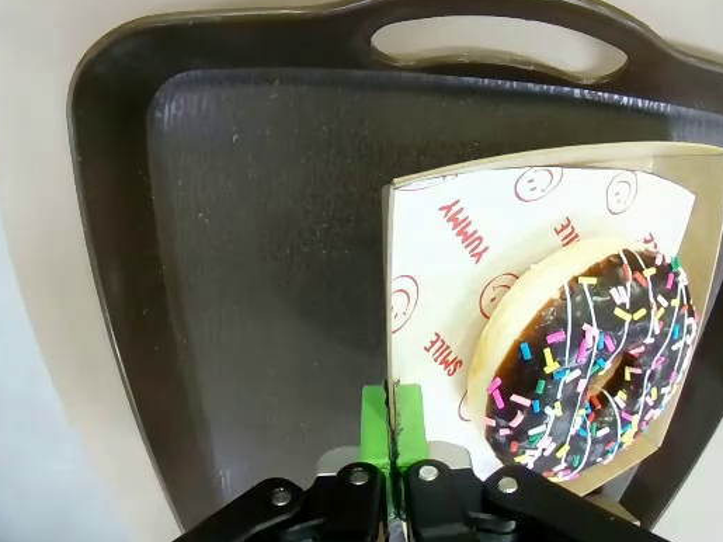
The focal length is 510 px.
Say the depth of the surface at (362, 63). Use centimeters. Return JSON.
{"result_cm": 16}

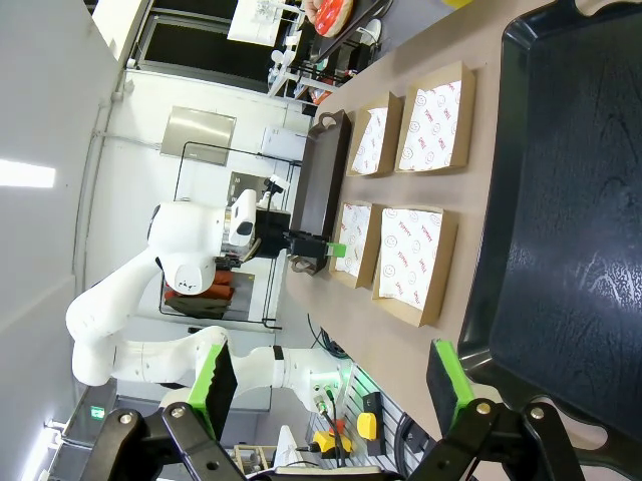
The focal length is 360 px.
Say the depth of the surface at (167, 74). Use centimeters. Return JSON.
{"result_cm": 368}

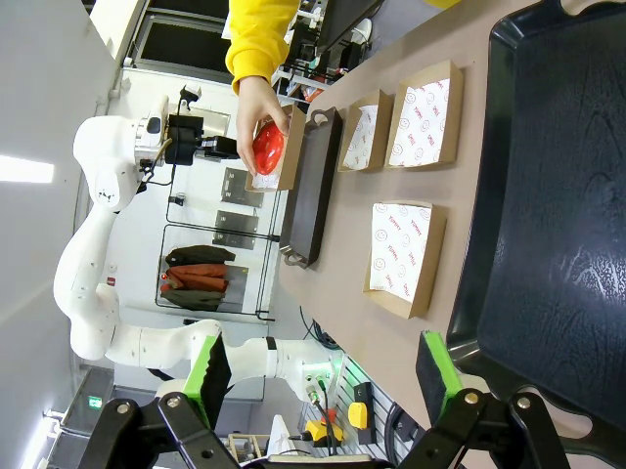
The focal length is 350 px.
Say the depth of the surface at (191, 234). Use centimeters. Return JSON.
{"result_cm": 409}

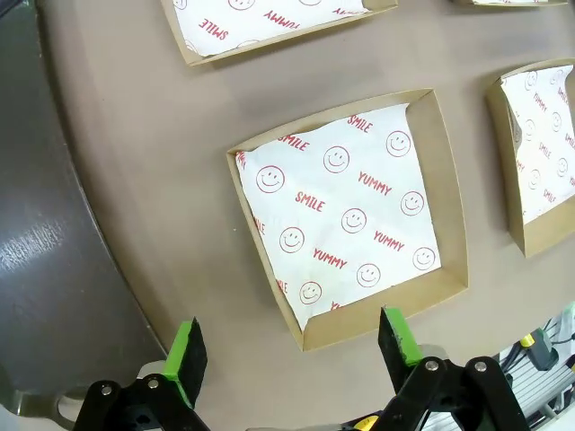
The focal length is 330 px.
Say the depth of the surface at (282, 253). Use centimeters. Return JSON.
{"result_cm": 21}

